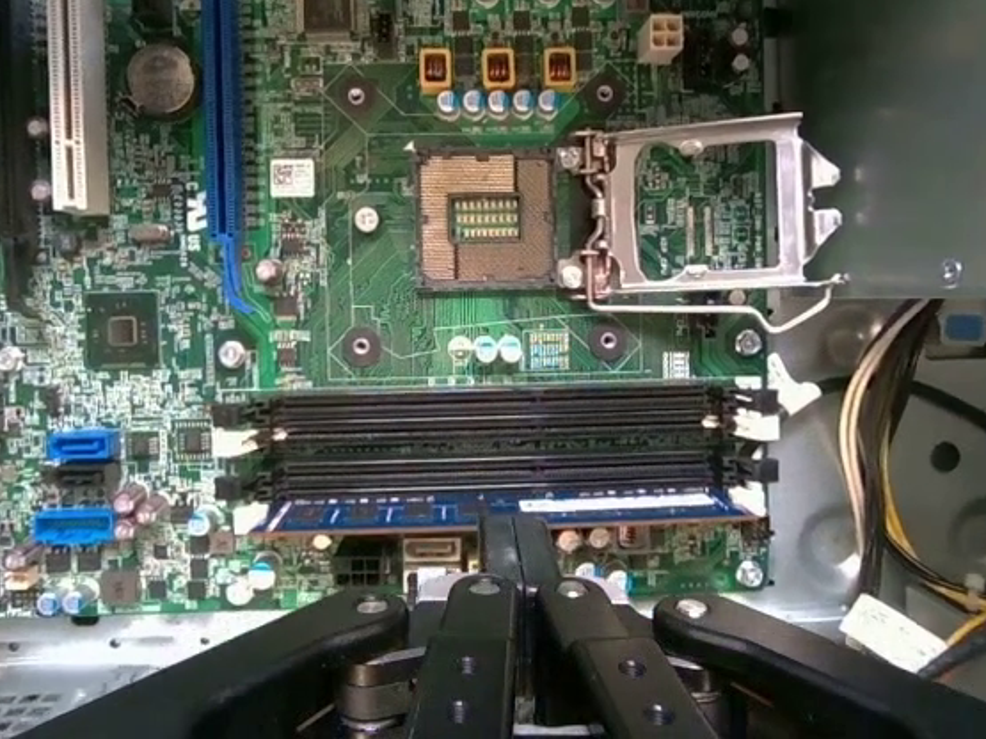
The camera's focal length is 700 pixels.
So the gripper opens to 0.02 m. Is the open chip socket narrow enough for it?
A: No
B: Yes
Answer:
A
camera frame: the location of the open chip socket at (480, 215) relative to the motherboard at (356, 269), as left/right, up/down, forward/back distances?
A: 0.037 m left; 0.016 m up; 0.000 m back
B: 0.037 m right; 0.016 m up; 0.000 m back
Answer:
B
